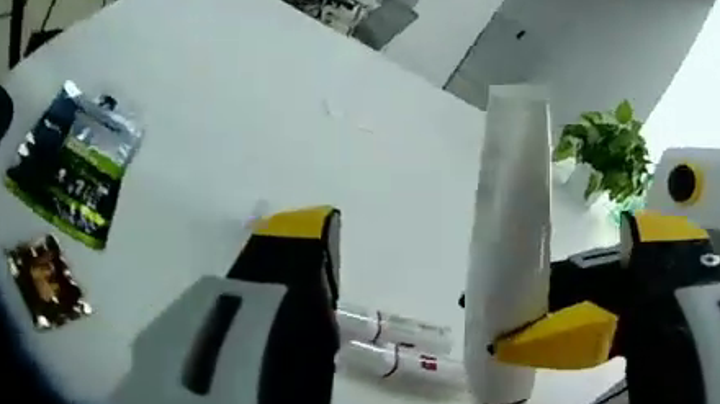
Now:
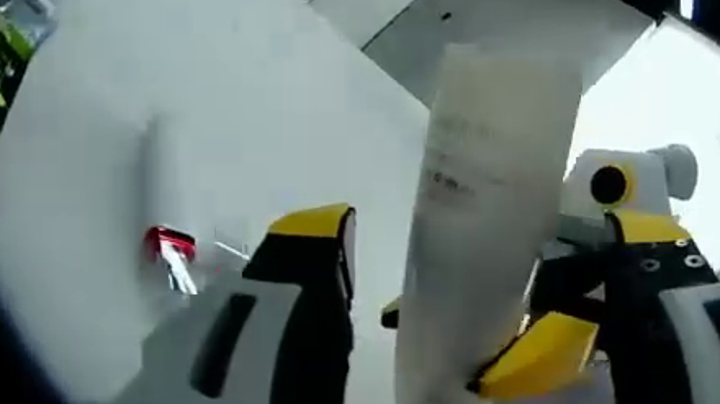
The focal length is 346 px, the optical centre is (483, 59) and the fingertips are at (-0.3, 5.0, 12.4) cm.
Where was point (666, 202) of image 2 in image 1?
out of view
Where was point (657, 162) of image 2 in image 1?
out of view
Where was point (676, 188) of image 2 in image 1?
out of view
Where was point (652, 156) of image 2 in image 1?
out of view
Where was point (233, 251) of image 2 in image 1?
[350, 314]
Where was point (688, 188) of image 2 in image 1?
out of view
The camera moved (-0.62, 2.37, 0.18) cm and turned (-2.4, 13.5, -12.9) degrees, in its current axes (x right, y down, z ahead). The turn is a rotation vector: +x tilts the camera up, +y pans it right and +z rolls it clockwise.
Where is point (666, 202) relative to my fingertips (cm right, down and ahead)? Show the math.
In image 1: out of view, so can't triangulate
Depth: about 15.7 cm
Right of the camera: about 10.0 cm
Down from the camera: about 7.7 cm
From the fingertips = (right, down, depth) - fingertips = (10.0, 7.7, 15.7) - (-0.3, 5.0, 12.4) = (10.3, 2.7, 3.3) cm
Would the fingertips close on that exact spot? no
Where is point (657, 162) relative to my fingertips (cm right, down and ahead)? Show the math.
In image 1: out of view, so can't triangulate
Depth: about 16.9 cm
Right of the camera: about 9.7 cm
Down from the camera: about 5.7 cm
From the fingertips = (right, down, depth) - fingertips = (9.7, 5.7, 16.9) - (-0.3, 5.0, 12.4) = (10.0, 0.7, 4.5) cm
Would the fingertips close on that exact spot? no
